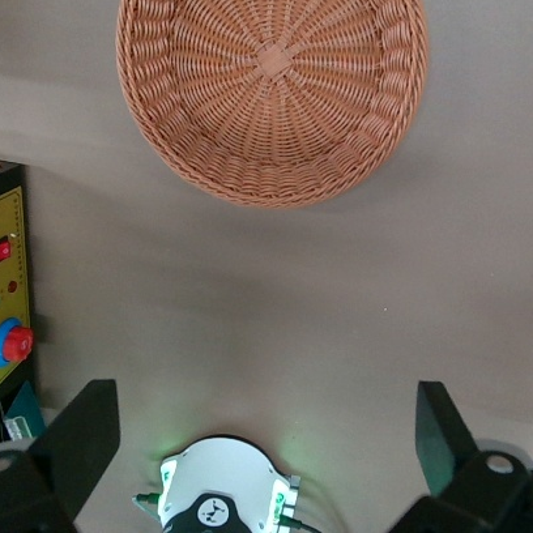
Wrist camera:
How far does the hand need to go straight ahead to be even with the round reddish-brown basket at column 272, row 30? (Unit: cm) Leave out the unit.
38.0
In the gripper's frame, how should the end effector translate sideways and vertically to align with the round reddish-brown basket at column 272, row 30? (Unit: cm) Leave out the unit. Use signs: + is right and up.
[-2.3, 18.8]
